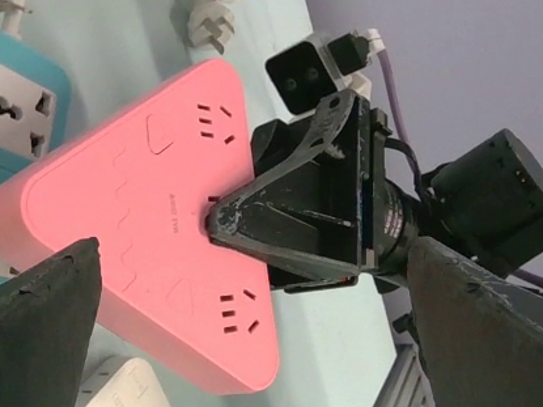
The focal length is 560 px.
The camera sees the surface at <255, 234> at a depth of 0.242 m.
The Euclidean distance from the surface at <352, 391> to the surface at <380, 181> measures 0.325 m.
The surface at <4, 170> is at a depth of 0.220 m.
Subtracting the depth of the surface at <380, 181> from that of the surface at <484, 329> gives -0.197 m.
